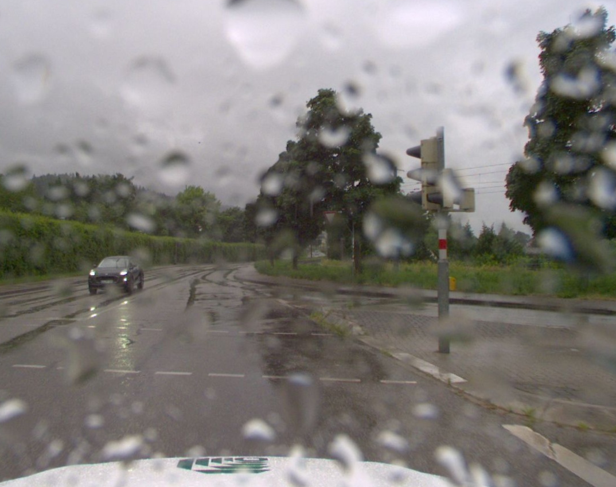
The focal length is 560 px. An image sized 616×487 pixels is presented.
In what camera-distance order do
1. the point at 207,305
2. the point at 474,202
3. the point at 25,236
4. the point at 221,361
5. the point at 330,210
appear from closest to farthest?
the point at 221,361, the point at 474,202, the point at 207,305, the point at 330,210, the point at 25,236

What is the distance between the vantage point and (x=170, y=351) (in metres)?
8.43

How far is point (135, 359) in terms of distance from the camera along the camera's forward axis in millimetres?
7783

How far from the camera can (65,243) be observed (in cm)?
3790

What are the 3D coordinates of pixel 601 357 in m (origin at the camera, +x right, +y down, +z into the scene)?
(4.10, 1.62, 8.87)

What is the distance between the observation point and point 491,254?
76.0 metres

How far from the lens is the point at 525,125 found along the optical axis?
22.5m

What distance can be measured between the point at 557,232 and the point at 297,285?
10.6 meters

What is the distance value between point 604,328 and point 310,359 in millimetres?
7551

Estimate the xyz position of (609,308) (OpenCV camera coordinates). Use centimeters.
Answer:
(783, 171, 1651)

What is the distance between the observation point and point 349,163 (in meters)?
26.4

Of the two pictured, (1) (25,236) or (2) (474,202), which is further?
(1) (25,236)

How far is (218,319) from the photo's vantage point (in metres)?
12.8

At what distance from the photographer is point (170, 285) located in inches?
1039

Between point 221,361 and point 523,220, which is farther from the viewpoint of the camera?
point 523,220

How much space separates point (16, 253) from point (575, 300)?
88.9ft

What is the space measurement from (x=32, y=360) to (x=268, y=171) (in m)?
32.1

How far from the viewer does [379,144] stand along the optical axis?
28419 mm

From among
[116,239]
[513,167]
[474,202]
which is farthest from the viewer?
[116,239]

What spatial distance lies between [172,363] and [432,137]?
534cm

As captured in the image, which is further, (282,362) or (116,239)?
(116,239)

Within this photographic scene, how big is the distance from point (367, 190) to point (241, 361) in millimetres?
19041

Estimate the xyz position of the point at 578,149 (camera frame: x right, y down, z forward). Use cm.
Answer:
(852, -303, 1996)
